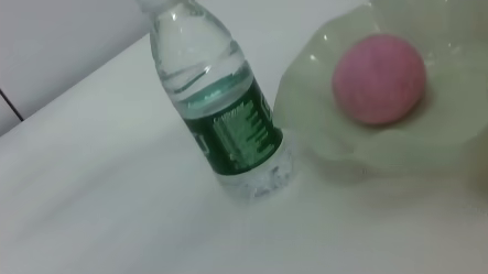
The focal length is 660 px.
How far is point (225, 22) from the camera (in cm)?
80.4
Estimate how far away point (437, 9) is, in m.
0.52
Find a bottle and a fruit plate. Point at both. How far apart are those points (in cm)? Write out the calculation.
Bottle: pixel (206, 75), depth ≈ 43.5 cm
Fruit plate: pixel (463, 17), depth ≈ 51.2 cm
Gap in the image plane ≈ 20.1 cm
Depth gap = 51.2 - 43.5 = 7.7 cm
Total distance = √(gap in the image plane² + depth gap²) = √(20.1² + 7.7²) = 21.5 cm
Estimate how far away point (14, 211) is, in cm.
65.9
